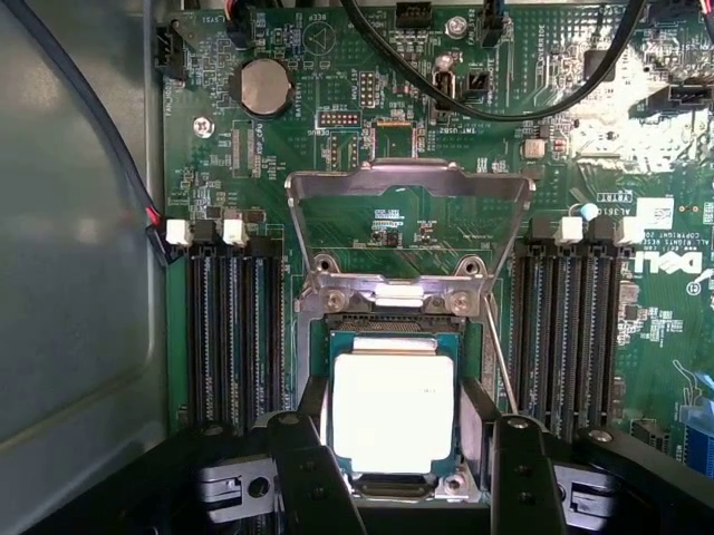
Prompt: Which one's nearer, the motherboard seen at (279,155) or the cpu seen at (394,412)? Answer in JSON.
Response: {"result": "cpu"}

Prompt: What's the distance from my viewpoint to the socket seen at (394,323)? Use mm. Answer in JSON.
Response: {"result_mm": 161}

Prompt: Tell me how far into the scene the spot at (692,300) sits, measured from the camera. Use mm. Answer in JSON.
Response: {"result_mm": 163}

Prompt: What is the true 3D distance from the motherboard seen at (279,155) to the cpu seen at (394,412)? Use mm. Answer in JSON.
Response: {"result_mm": 103}

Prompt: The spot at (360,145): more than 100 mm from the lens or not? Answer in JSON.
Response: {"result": true}

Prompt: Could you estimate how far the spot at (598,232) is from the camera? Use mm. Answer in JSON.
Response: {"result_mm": 145}

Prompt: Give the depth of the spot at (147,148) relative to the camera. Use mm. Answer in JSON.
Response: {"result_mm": 164}

